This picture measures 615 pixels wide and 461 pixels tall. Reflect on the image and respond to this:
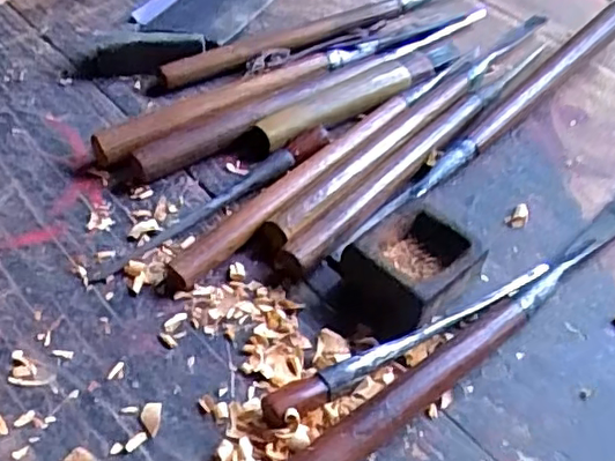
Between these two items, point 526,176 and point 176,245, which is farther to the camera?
point 526,176

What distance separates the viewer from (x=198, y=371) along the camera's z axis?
0.972 ft

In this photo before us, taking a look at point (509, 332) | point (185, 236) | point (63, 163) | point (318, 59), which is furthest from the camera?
point (318, 59)

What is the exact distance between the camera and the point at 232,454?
0.27 metres

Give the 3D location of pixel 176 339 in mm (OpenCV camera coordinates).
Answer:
(-58, 48, 305)

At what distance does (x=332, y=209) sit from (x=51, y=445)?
16.7cm

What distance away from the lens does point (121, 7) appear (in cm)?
48.6

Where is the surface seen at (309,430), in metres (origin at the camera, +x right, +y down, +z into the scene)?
(0.001, 0.079, 0.275)

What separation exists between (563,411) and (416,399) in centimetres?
6.4

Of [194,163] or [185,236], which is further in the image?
[194,163]

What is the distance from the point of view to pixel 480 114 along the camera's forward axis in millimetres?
403

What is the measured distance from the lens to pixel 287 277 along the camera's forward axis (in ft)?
1.09

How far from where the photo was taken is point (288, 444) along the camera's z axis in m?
0.27

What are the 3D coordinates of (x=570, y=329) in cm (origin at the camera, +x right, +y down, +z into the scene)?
(11.7, 4.5, 31.9)

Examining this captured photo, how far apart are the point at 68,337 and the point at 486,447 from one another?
18.3 cm

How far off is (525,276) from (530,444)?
8.3cm

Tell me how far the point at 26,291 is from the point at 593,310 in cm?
26.2

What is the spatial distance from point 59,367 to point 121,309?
3.9 cm

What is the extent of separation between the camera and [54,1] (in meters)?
0.49

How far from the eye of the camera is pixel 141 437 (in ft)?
0.90

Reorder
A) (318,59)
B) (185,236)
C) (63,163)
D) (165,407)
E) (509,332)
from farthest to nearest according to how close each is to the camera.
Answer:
(318,59), (63,163), (185,236), (509,332), (165,407)

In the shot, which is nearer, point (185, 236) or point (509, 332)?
point (509, 332)

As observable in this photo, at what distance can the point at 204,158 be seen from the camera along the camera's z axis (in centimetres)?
38.3
